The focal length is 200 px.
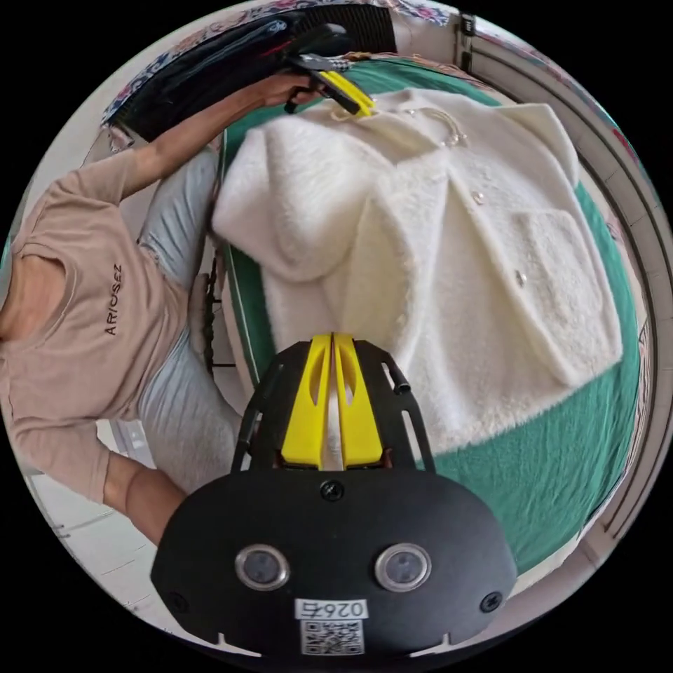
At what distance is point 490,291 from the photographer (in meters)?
0.186

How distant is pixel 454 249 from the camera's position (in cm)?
19.7

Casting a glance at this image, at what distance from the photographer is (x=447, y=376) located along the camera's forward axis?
7.79 inches

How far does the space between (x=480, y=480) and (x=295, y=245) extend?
37.9 centimetres

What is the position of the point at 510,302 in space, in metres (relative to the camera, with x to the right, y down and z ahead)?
(0.203, -0.047, 0.175)

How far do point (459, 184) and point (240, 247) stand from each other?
1.023 ft

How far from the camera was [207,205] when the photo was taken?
14.02 inches

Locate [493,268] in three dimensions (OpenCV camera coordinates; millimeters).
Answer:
(185, -88, 182)

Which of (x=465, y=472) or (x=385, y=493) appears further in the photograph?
(x=465, y=472)

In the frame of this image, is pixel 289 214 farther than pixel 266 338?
No

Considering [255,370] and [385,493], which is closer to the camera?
[385,493]

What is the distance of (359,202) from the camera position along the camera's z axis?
190 millimetres

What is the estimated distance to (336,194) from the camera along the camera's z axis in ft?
0.582

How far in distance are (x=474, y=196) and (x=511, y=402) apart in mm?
272

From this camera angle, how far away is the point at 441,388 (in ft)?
0.643

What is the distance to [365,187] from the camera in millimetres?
190

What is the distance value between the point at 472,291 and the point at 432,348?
0.275 ft

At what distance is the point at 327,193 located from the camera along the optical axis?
0.560 feet

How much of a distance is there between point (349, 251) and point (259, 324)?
151 millimetres

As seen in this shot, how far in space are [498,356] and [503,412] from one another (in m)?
0.070

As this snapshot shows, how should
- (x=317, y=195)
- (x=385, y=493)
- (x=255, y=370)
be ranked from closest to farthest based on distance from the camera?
(x=385, y=493), (x=317, y=195), (x=255, y=370)

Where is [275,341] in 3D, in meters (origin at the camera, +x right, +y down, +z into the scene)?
(-0.080, -0.002, 0.247)

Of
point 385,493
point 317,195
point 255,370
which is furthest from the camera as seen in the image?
point 255,370
